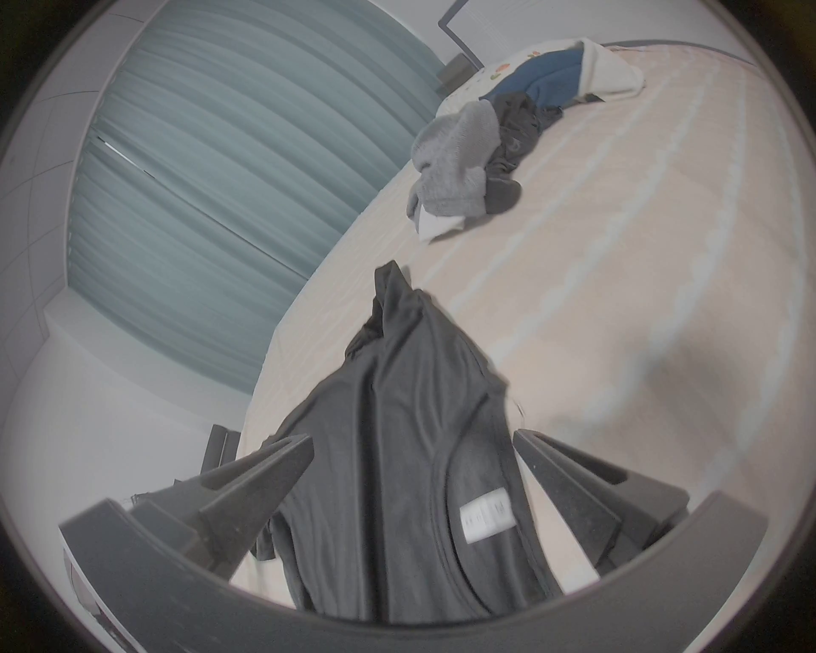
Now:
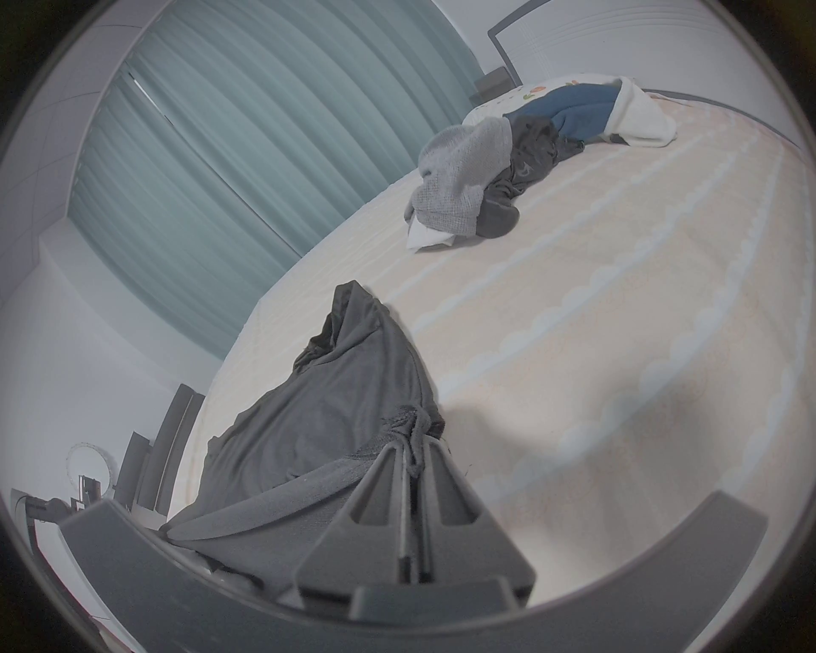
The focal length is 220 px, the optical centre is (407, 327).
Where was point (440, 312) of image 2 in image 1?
[472, 290]
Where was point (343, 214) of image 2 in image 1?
[340, 229]
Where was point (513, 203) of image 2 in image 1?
[512, 177]
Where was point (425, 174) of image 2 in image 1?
[422, 167]
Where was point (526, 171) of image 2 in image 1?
[517, 145]
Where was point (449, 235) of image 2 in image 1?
[460, 218]
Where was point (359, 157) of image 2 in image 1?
[344, 171]
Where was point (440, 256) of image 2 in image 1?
[455, 241]
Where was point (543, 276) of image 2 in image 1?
[561, 235]
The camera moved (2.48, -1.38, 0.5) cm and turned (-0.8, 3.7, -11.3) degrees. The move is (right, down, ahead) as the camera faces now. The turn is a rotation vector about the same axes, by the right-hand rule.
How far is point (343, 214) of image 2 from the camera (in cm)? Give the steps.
Match in image 1: (340, 229)
Lens distortion: too large to triangulate
Depth ≈ 131.2 cm
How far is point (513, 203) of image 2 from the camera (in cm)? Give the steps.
Match in image 1: (512, 177)
Lens distortion: too large to triangulate
Depth ≈ 25.9 cm
